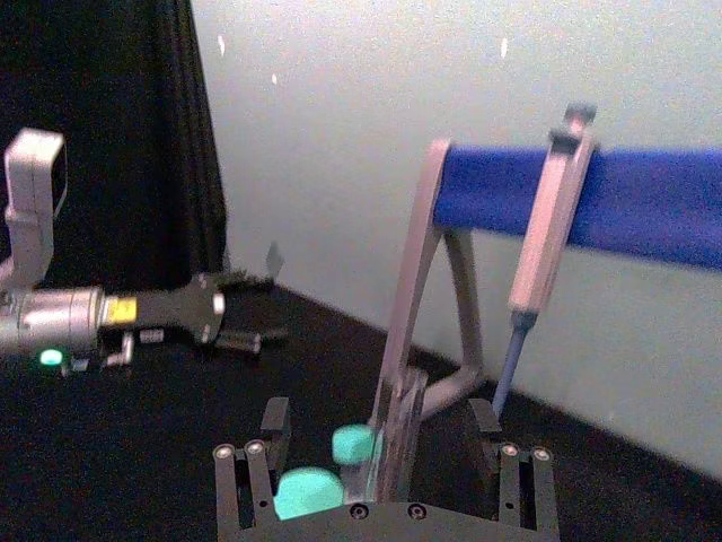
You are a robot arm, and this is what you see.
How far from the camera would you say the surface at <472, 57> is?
Around 18.4 in.

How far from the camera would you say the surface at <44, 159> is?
Around 10.4 in.

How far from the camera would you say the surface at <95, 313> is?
Around 13.7 in.

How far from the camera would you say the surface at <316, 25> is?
Around 25.0 in.

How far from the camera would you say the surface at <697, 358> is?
Around 14.5 in.

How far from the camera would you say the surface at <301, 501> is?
Around 7.6 in.

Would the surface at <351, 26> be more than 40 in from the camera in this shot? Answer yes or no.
no

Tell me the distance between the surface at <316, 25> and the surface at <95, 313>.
Straight line: 19.9 in.

